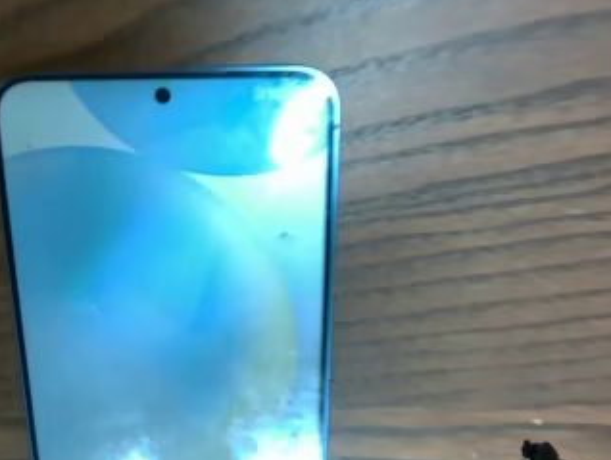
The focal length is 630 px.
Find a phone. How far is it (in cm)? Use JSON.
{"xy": [170, 168], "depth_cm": 13.5}
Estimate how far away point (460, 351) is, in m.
0.16
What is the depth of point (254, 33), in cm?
13.9
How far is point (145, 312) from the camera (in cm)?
14.4
